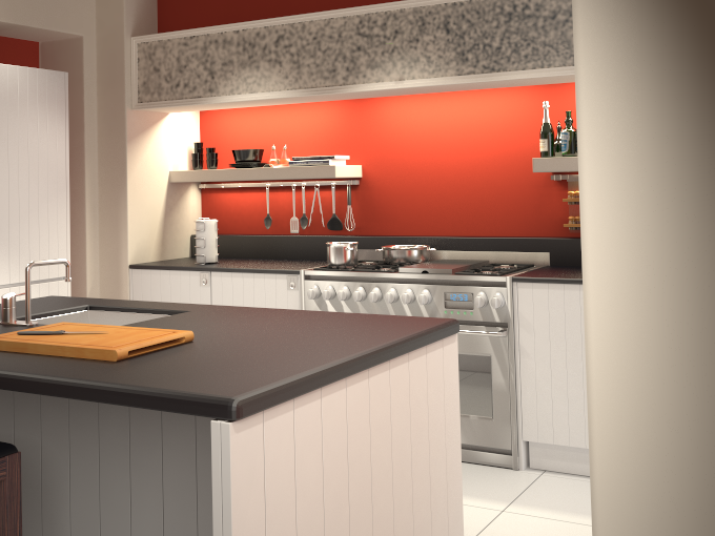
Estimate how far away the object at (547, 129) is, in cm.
542.2
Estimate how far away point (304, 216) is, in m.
6.516
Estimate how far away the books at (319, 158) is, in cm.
629.8
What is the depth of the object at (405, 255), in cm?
581.6
